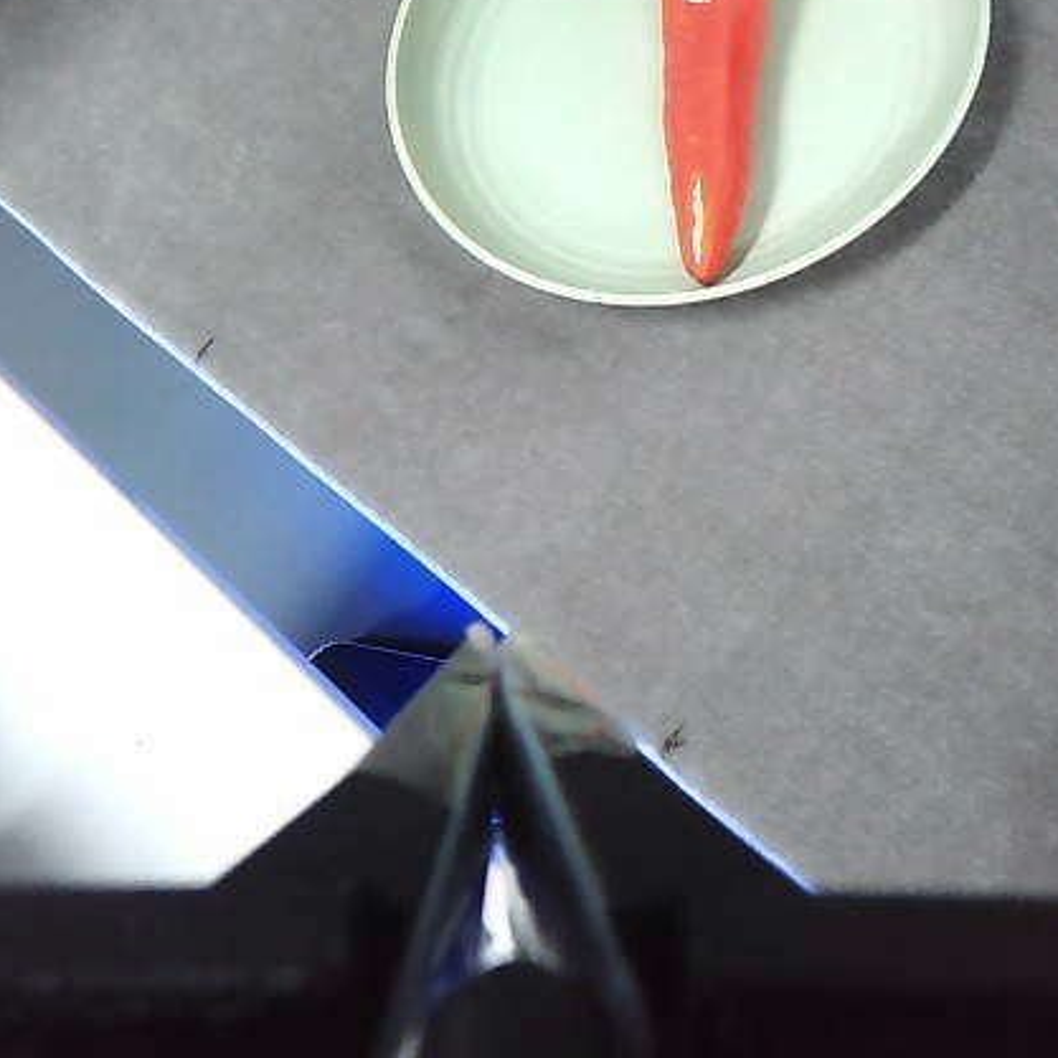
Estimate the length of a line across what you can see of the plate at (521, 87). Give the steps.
Physical size: about 19.5 cm
Opposite edges: (389, 72), (980, 72)
Size in the image = 980 - 389 = 591 px
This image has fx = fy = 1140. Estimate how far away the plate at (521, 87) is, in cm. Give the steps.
Depth = focal length * physical size / size in the image = 1140 * 19.5 / 591 = 37.6 cm
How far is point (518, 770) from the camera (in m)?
0.11
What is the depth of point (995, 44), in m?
0.38
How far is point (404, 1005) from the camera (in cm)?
7.4
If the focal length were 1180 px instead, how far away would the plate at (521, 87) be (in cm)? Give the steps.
Depth = focal length * physical size / size in the image = 1180 * 19.5 / 591 = 38.9 cm
